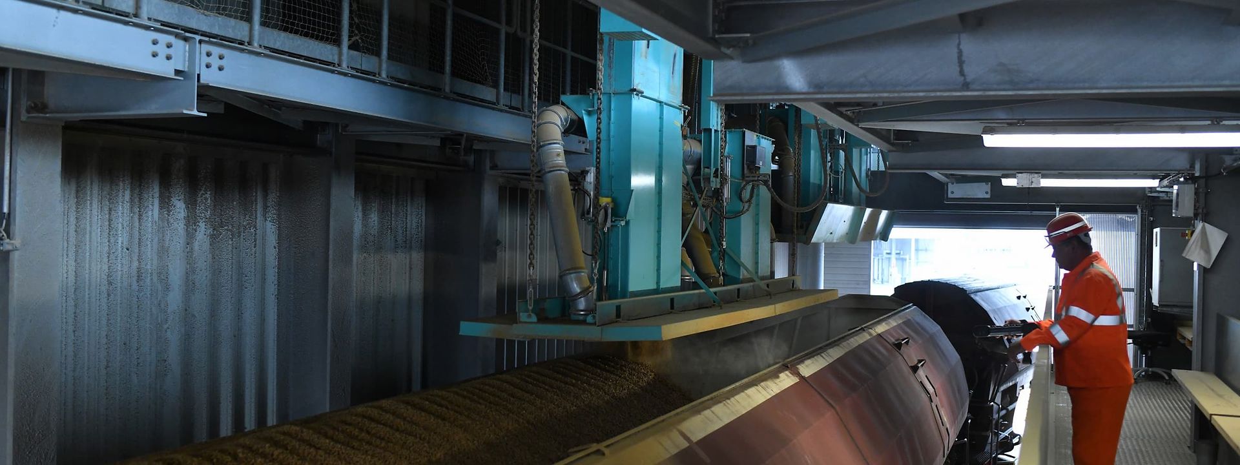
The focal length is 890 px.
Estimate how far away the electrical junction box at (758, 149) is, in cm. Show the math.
Opposite edges: (753, 131), (753, 173)
Actual span ≈ 36.8 cm
Apparent span = 173 − 131 = 42 px
Depth = focal length × actual span / apparent span = 890 × 36.8 / 42 = 779.8 cm
